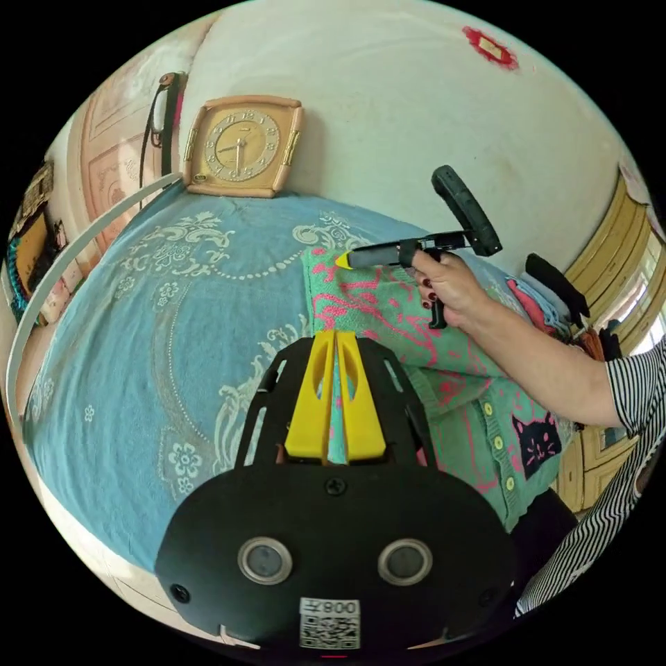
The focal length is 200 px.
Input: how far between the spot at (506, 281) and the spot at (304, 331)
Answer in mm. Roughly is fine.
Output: About 1253 mm
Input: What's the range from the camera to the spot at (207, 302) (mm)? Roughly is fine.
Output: About 290 mm
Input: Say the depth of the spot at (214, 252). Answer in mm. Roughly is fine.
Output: About 361 mm
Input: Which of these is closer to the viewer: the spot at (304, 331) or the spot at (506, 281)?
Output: The spot at (304, 331)
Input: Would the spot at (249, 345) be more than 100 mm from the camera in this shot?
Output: Yes
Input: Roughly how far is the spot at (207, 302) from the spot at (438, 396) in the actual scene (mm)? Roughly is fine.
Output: About 412 mm
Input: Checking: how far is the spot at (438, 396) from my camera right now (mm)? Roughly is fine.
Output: About 274 mm
